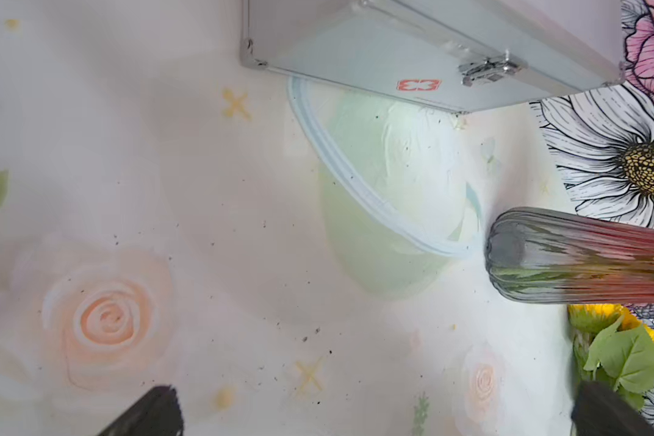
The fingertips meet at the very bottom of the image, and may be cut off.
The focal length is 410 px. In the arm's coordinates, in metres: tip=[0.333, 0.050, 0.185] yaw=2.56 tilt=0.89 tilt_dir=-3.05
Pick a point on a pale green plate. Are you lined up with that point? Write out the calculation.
Pale green plate: at (378, 203)
Where the gripper would land if lowered straight down: (152, 287)
Offset right in the picture: about 0.175 m
Offset up in the picture: about 0.040 m
Picture right, in the arm's axes = (cos(yaw), sin(yaw)) = (cos(2.56), sin(2.56)) = (-0.836, 0.549)
Picture up, in the arm's axes = (-sin(yaw), cos(yaw)) = (-0.549, -0.836)
Move = offset right * picture right + offset up * picture up = 0.175 * (-0.836, 0.549) + 0.040 * (-0.549, -0.836) = (-0.168, 0.063) m
New position = tip + move = (0.333, 0.050) + (-0.168, 0.063) = (0.165, 0.113) m
Length of the move = sqrt((-0.168)^2 + 0.063^2) = 0.179 m
Lined up (within 0.02 m)? 0.179 >= 0.02, so no
